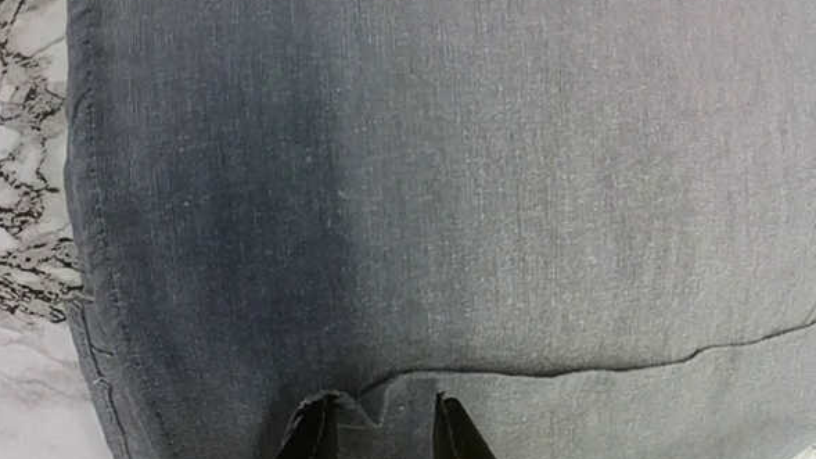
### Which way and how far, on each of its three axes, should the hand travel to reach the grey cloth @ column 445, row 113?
1.3 centimetres to the right / 5.7 centimetres up / 3.8 centimetres forward

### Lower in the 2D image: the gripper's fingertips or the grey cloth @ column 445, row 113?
the gripper's fingertips

